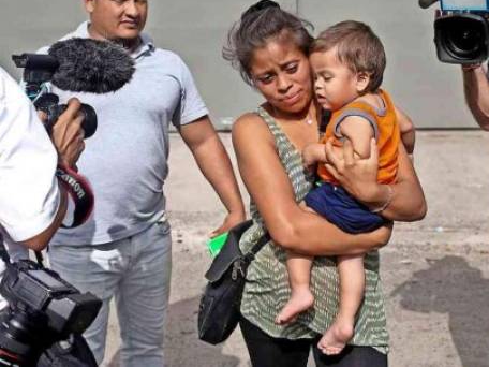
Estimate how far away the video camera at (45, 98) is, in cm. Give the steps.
Edge pixels: (35, 53), (84, 138)
True size ~ 30.9 cm
Size in the image = sqrt((84 - 35)**2 + (138 - 53)**2) = 98 px
Focal length ~ 1070 px
Distance from the camera = focal length * true size / size in the image = 1070 * 30.9 / 98 = 337.4 cm
